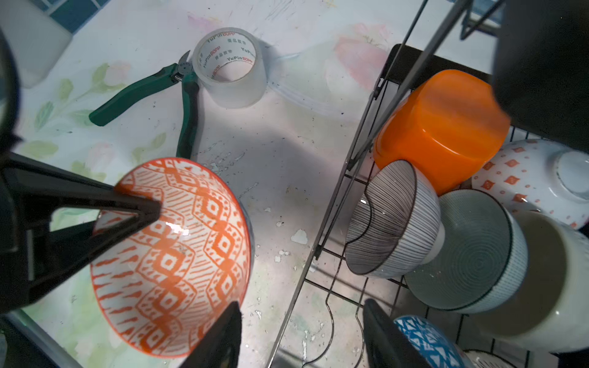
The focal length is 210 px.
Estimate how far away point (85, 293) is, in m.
0.25
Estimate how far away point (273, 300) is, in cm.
25.1
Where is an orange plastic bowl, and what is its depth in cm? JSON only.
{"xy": [168, 279], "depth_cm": 16.5}
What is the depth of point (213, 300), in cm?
15.3
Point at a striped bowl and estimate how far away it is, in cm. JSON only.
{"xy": [403, 248], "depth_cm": 15.5}
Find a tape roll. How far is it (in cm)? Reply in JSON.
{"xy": [228, 63], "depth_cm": 33.0}
